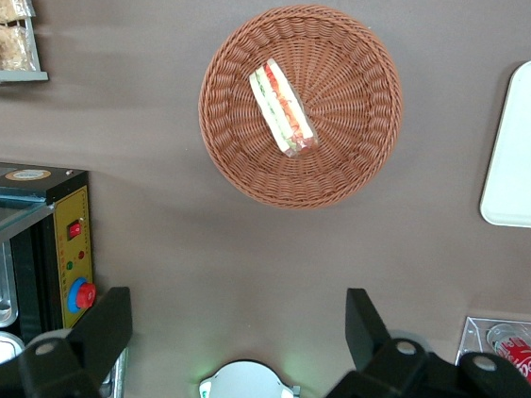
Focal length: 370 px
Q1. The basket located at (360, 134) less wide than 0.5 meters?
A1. yes

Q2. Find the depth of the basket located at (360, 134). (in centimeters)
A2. The depth is 57.2 centimeters.

